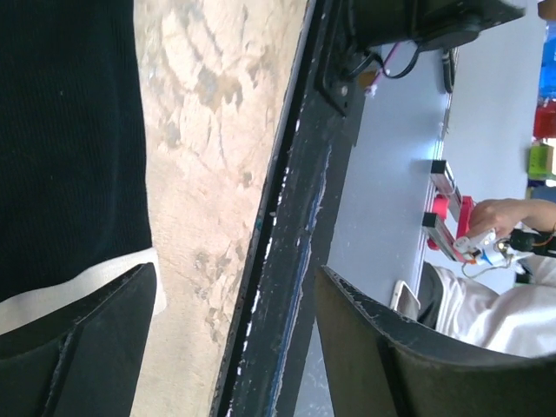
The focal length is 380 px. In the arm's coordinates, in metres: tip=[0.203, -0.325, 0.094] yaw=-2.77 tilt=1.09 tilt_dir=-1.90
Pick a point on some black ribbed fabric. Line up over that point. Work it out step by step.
Black ribbed fabric: pixel (13, 206)
Where the gripper would land: (126, 248)
Error right in the image ≈ -0.051 m
Error up in the image ≈ 0.024 m
Image right, in the arm's axes = (cos(yaw), sin(yaw)) = (cos(-2.77), sin(-2.77)) = (-0.932, -0.363)
Image up, in the arm's axes = (-sin(yaw), cos(yaw)) = (0.363, -0.932)
Move = error right × image right + error up × image up = -0.051 × (-0.932, -0.363) + 0.024 × (0.363, -0.932) = (0.056, -0.004) m
New position = tip + move = (0.203, -0.325) + (0.056, -0.004) = (0.259, -0.329) m
Distance to move = √(0.056² + (-0.004)²) = 0.056 m
Lined up already (within 0.02 m)? 0.056 ≥ 0.02, so no
